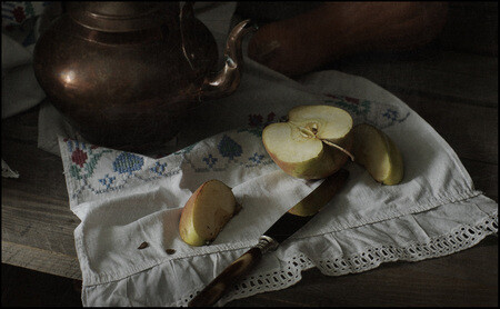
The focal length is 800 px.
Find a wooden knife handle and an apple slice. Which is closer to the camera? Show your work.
Wooden knife handle: pixel (227, 279), depth ≈ 60.5 cm
Apple slice: pixel (310, 141), depth ≈ 68.1 cm
Comparison: 60.5 < 68.1
Closer to the camera: wooden knife handle
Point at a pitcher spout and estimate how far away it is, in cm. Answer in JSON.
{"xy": [231, 65], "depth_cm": 68.5}
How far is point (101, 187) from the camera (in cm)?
69.2
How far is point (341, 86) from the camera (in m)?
0.836
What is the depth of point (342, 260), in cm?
64.0
